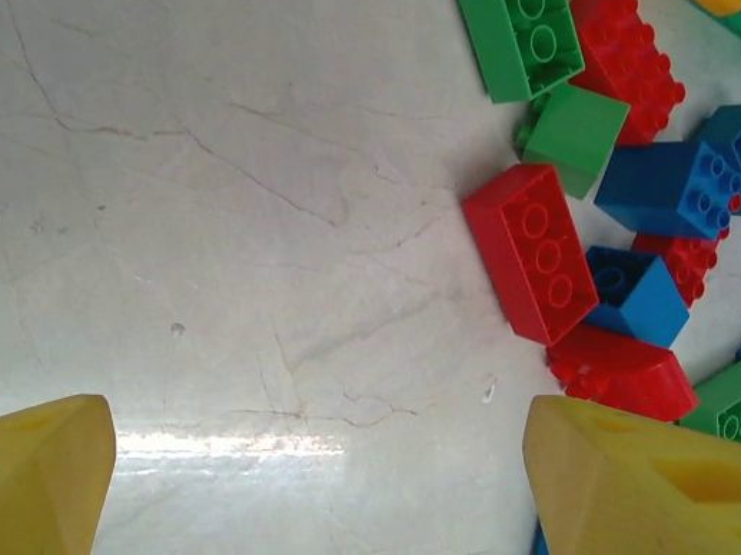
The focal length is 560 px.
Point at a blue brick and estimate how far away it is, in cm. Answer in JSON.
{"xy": [643, 305], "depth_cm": 22.7}
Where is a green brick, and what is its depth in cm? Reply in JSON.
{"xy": [515, 10], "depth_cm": 19.8}
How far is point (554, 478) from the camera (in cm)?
8.3
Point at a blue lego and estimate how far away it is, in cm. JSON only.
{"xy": [661, 189], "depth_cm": 23.1}
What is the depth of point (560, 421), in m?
0.08
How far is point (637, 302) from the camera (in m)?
0.23
